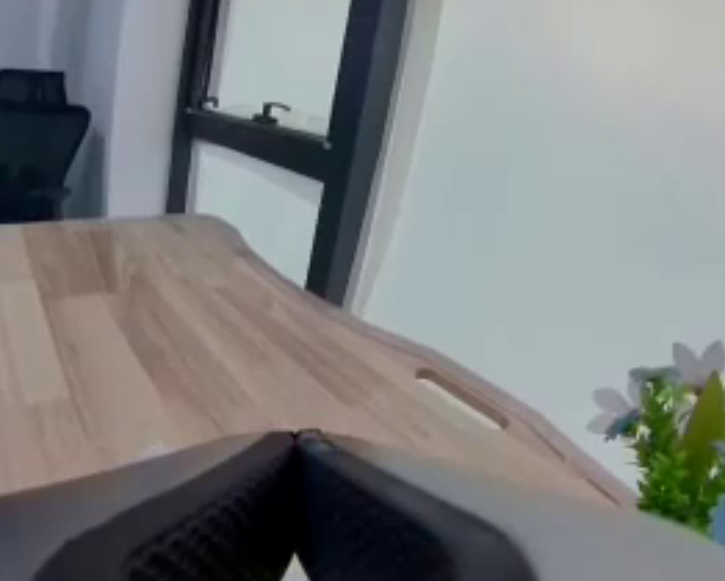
Camera-wise, the surface at (x=524, y=441) or the surface at (x=23, y=120), which is closer?
Options: the surface at (x=524, y=441) | the surface at (x=23, y=120)
Answer:
the surface at (x=524, y=441)
Distance of the surface at (x=217, y=136) from camera < 70 cm?
Options: No | Yes
Answer:
No
Say whether the surface at (x=615, y=76) is located less than 110 cm from the camera that shot this.
Options: Yes | No
Answer:
Yes
how far away is the surface at (x=344, y=291) from the camera in this shot
Options: 61.3 cm | 106.0 cm
Answer:
106.0 cm
